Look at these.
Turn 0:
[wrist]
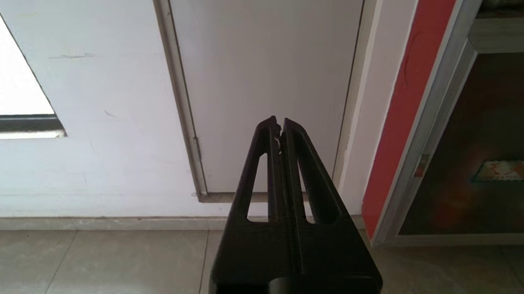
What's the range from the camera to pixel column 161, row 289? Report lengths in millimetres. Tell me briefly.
Around 1207 mm.
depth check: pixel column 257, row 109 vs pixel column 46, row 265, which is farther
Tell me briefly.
I'd go with pixel column 46, row 265.
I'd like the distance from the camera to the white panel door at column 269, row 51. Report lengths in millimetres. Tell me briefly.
Close to 892 mm.
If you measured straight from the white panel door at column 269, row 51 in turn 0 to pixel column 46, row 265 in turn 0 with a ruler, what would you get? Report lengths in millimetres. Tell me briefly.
Somewhere around 1268 mm.
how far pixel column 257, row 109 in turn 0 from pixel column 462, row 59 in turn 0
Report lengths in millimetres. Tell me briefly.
Somewhere around 567 mm.
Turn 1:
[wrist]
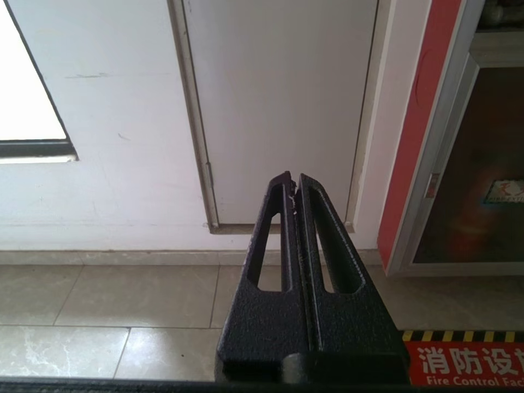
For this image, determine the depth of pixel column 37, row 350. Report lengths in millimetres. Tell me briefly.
It's roughly 1277 mm from the lens.
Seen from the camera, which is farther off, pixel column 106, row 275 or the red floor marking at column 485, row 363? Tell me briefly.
Pixel column 106, row 275 is deeper.
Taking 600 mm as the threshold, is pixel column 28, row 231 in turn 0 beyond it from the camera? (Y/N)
Y
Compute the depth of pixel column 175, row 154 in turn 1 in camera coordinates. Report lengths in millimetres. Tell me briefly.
Pixel column 175, row 154 in turn 1 sits about 1191 mm away.
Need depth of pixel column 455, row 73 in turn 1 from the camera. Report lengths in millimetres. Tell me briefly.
Approximately 796 mm.
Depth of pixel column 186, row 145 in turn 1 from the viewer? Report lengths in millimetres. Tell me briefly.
Close to 1168 mm.
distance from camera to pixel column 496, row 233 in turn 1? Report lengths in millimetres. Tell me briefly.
1119 mm.
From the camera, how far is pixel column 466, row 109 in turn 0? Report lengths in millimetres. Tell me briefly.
Its depth is about 767 mm.
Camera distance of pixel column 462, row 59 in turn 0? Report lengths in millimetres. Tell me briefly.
Looks like 678 mm.
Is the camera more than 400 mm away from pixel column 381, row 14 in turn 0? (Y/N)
Y
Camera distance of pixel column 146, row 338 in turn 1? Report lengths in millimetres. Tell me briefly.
It's about 1288 mm away.
